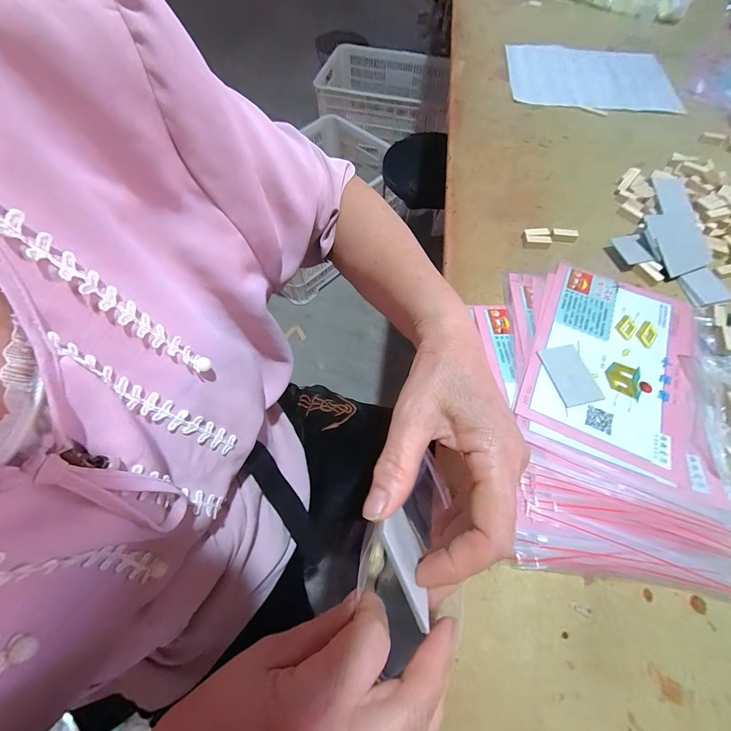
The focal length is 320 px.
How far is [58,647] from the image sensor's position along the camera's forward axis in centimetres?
17.3

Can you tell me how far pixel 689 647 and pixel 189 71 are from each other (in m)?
0.48

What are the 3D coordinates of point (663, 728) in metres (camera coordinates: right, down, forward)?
(0.189, 0.230, 0.204)

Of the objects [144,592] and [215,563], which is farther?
[215,563]

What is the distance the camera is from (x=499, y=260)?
391mm

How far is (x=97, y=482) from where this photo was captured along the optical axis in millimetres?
151

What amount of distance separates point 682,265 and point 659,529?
1.012 ft

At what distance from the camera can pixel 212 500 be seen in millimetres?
239

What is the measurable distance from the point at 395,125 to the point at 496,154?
4.290 feet

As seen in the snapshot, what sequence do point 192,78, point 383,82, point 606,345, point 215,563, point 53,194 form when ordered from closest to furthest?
1. point 53,194
2. point 192,78
3. point 215,563
4. point 606,345
5. point 383,82

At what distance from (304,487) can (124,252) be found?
0.952ft

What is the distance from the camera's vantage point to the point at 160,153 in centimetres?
18.4

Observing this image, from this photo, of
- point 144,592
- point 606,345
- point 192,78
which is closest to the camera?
point 192,78

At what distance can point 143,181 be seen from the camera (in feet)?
0.61

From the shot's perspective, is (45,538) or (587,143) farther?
(587,143)

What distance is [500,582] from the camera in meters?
0.24

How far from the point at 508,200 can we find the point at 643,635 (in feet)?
1.52

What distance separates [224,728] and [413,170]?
1213mm

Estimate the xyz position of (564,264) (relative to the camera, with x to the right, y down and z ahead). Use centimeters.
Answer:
(23.7, -12.0, 38.2)

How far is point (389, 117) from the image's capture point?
1498 mm

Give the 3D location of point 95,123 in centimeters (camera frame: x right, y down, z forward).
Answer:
(-13.0, -11.6, 15.5)

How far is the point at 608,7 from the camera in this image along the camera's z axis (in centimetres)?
78.3

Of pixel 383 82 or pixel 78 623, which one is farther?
pixel 383 82
